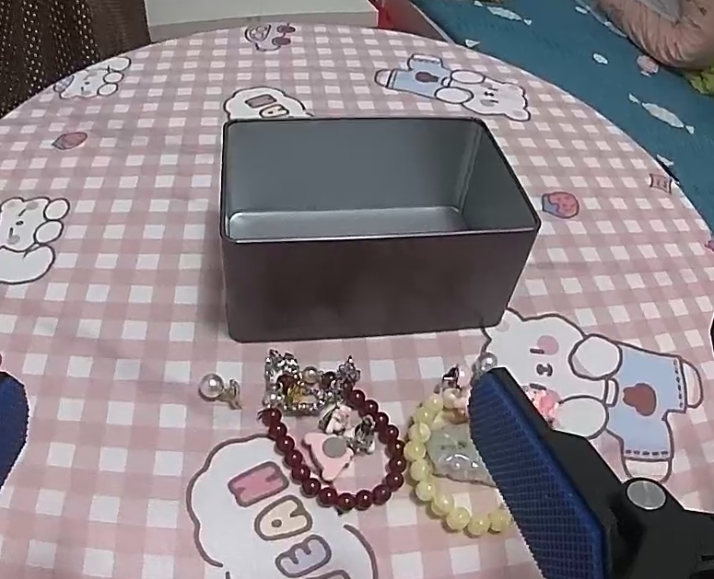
Along the viewing direction, how far away is the surface at (389, 358)?
a: 118 cm
b: 28 cm
c: 57 cm
d: 241 cm
b
How far does the camera sit from the surface at (81, 442)?
a: 7 cm
b: 13 cm
c: 4 cm
d: 23 cm
d
Report the depth difference of the surface at (492, 119) with respect to the surface at (5, 365).
a: 20 cm
b: 12 cm
a
So which is further, the surface at (135, 62) or the surface at (708, 88)?
a: the surface at (708, 88)
b: the surface at (135, 62)
a
depth from camera for the surface at (352, 545)
a: 10 cm
b: 22 cm
c: 5 cm
b
